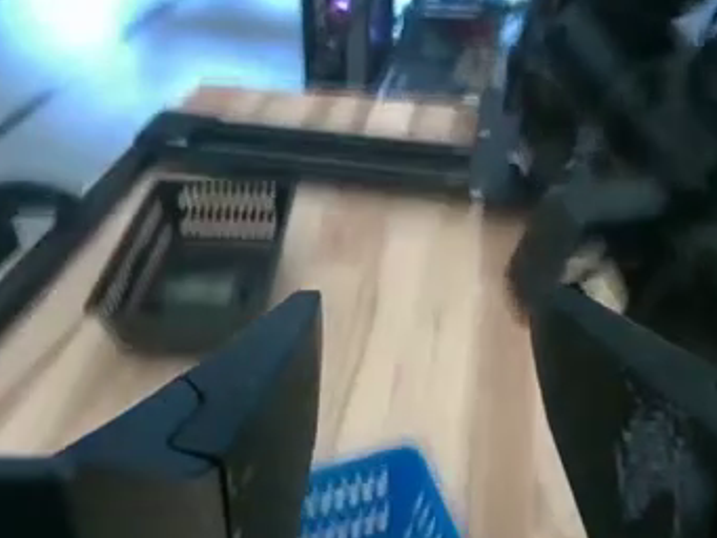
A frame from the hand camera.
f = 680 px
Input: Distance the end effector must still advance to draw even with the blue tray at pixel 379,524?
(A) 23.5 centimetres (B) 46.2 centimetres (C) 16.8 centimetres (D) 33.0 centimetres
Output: (C) 16.8 centimetres
